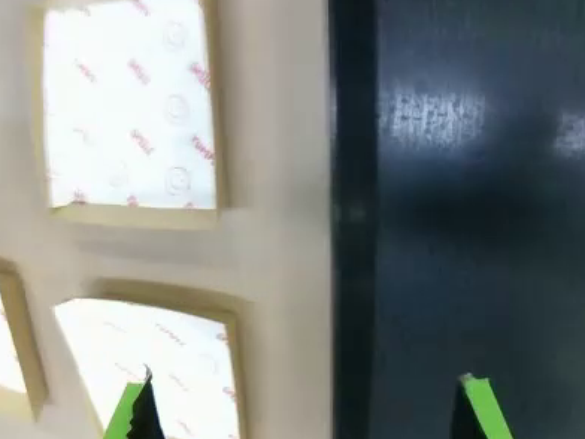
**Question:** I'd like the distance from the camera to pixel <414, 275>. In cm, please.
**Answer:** approx. 29.1 cm

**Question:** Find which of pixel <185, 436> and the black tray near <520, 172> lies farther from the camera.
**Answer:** pixel <185, 436>

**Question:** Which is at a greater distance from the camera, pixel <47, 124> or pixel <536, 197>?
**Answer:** pixel <47, 124>

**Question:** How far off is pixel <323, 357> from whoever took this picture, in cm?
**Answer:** approx. 33.2 cm

